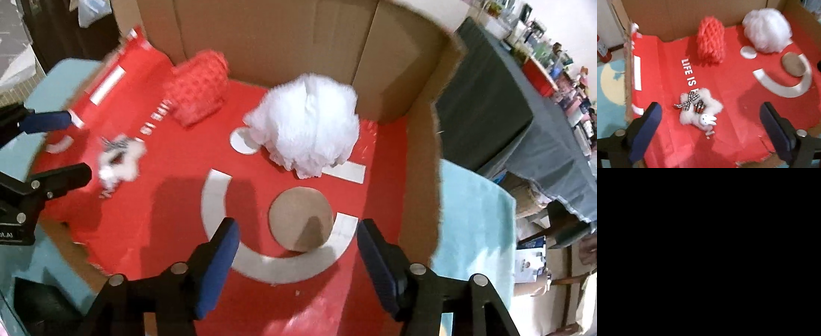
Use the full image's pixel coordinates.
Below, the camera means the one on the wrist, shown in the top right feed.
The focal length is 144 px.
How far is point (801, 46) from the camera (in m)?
0.279
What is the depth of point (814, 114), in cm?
19.1
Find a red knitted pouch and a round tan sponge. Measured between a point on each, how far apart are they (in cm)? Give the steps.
Red knitted pouch: at (711, 40), depth ≈ 21.8 cm
Round tan sponge: at (793, 64), depth ≈ 24.3 cm
Difference across the image ≈ 16.4 cm
Depth difference = 24.3 - 21.8 = 2.5 cm
Total distance = √(difference across the image² + depth difference²) = √(16.4² + 2.5²) = 16.6 cm
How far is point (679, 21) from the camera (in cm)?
25.3
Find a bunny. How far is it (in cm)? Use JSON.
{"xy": [699, 110], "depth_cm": 19.0}
